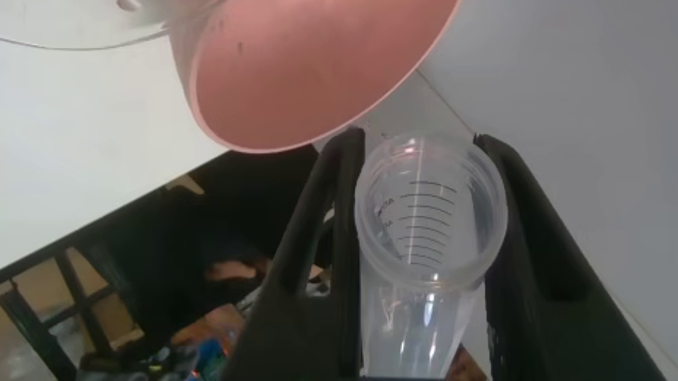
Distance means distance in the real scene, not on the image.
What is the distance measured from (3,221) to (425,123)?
13.35 inches

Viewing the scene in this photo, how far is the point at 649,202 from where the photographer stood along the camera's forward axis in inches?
11.11

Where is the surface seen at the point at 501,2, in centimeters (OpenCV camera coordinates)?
(10.8, -12.5, 30.1)

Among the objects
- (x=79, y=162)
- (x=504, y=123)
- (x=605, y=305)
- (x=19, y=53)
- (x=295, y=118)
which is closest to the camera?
(x=605, y=305)

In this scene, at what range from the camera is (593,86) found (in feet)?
0.90

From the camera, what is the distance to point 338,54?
28.7cm

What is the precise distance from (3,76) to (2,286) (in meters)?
0.70

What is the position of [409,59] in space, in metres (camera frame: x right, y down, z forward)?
(0.043, -0.079, 0.278)

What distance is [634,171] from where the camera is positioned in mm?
279

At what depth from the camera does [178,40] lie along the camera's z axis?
0.612 feet

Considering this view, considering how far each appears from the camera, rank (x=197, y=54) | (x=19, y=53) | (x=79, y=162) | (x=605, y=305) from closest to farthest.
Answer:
(x=605, y=305) → (x=197, y=54) → (x=19, y=53) → (x=79, y=162)

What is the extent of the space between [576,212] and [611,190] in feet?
0.15

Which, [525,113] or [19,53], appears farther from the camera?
[525,113]

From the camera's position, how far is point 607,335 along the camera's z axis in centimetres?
7.0

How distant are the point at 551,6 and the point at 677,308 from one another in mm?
222

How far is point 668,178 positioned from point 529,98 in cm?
10.4

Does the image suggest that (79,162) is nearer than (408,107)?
Yes

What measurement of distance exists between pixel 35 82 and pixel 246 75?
97mm

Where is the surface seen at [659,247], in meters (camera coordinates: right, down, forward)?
(0.209, 0.037, 0.293)

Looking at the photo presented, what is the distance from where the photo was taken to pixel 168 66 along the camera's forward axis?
0.894 ft

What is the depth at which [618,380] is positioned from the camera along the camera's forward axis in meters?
0.07

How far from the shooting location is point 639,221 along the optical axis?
0.30 meters

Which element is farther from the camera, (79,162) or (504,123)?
(504,123)
